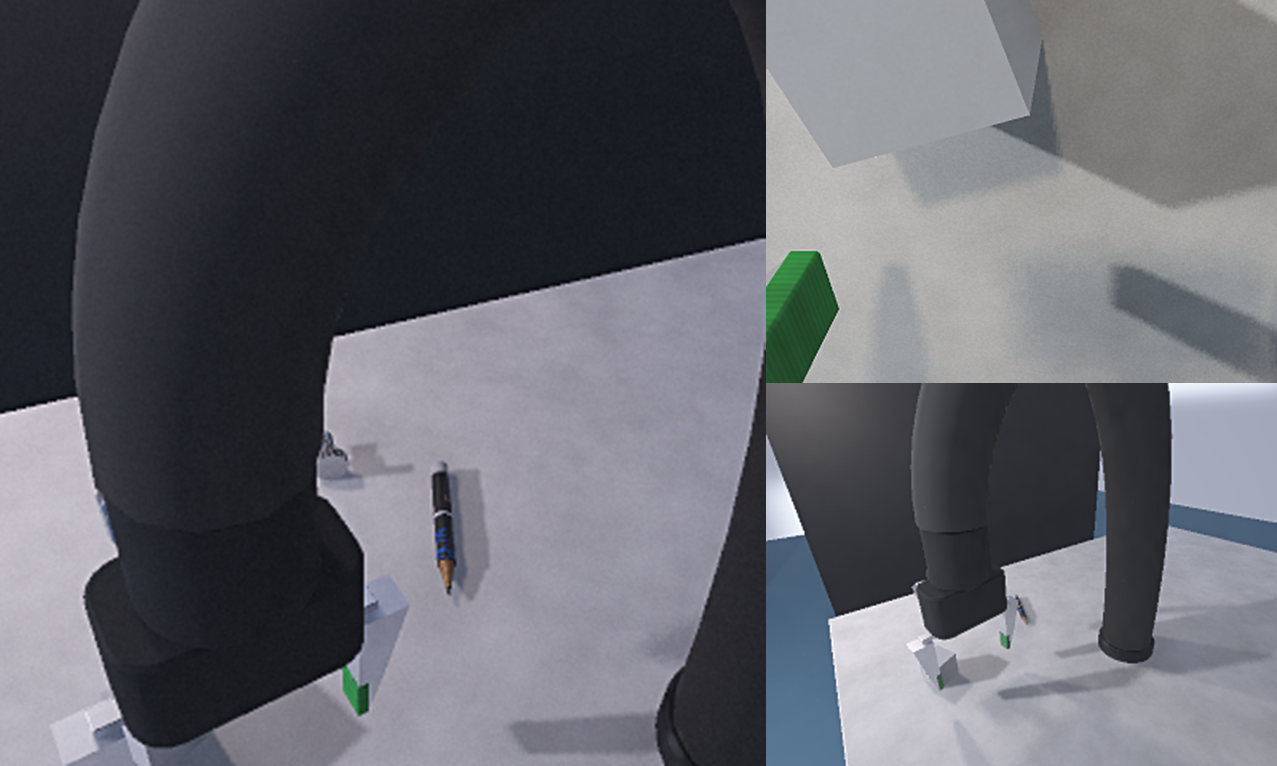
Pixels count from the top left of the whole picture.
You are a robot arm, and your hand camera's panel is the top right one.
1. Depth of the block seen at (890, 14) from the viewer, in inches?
3
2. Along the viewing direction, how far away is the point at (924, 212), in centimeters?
16
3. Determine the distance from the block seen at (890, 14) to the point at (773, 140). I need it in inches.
3
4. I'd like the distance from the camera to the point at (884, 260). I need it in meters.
0.17
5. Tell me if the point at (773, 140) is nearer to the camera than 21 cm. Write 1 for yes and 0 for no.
1
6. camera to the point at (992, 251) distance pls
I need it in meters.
0.16
